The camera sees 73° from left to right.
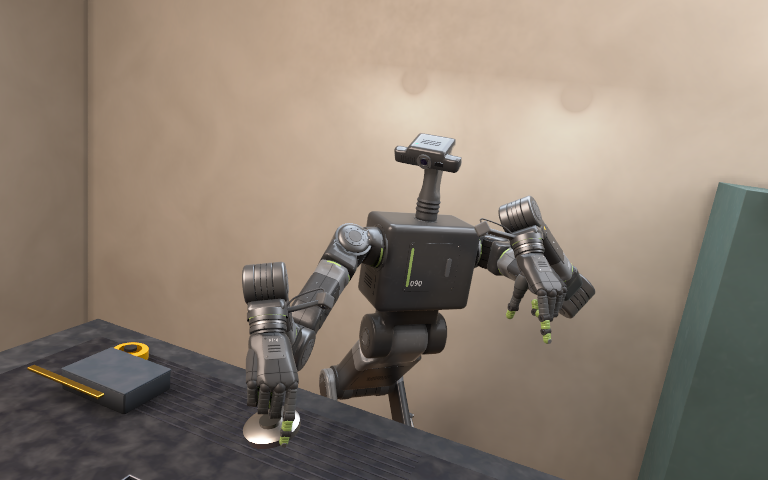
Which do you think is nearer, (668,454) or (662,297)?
(668,454)

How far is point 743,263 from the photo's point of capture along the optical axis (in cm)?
138.1

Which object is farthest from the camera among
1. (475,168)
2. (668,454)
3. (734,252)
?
(475,168)

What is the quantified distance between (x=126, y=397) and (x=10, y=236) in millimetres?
1786

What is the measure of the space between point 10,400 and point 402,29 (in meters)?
1.698

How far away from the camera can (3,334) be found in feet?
8.225

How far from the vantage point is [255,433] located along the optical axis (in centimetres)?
80.6

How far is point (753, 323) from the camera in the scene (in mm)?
1394

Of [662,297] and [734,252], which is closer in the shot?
[734,252]

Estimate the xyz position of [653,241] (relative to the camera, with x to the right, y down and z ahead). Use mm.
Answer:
(927, 5, 1788)

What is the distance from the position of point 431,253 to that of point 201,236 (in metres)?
1.529

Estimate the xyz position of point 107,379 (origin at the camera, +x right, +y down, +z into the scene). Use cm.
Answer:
(-63.7, 32.1, 119.6)

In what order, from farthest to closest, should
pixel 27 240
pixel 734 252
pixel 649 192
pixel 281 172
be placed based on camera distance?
pixel 27 240 > pixel 281 172 > pixel 649 192 > pixel 734 252

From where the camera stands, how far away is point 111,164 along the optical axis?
2677mm

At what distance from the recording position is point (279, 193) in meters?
2.323

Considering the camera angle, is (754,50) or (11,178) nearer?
(754,50)

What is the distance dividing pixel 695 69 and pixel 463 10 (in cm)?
80.1

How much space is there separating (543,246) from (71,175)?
2.527 meters

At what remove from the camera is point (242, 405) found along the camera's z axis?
4.144 feet

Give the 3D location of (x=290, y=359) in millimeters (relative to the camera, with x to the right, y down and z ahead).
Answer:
(-145, 186, 808)

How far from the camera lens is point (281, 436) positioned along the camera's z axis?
78.0 cm

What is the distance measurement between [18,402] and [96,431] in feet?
0.728

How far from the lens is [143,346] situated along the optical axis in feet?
4.694
